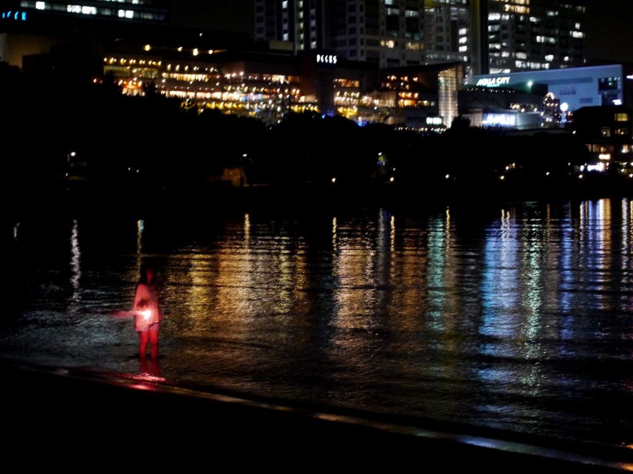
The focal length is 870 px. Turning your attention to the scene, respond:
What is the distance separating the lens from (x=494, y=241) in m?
33.6

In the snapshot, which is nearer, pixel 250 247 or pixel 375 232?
pixel 250 247

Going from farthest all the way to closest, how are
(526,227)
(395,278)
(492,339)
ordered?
(526,227) → (395,278) → (492,339)

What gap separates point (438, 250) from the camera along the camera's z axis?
30.0 m

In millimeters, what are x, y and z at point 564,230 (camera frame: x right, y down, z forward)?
(11444, -299, 40094)

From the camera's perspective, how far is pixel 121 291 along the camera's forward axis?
20.6 meters

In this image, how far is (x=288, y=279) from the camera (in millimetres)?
22484

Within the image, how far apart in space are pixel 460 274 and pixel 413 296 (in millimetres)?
4290

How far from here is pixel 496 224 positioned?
44.5 m

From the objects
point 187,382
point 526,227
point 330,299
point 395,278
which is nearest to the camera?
point 187,382

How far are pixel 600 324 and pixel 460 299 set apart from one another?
3.87m

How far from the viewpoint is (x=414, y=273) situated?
76.4ft

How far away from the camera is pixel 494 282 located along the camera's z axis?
69.6ft

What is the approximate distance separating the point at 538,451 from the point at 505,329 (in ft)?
22.8

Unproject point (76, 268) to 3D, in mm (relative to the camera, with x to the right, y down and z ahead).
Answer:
(-7164, 931, 25938)

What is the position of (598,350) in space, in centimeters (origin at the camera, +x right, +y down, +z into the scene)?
(424, 171, 1305)

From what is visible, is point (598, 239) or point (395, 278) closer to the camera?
point (395, 278)

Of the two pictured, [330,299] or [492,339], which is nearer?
[492,339]

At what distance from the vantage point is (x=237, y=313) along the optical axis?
1716 cm

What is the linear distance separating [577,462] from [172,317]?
34.1ft

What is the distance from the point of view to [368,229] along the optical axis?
4153cm

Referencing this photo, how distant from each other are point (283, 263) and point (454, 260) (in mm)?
5201

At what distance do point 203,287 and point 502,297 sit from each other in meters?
7.07
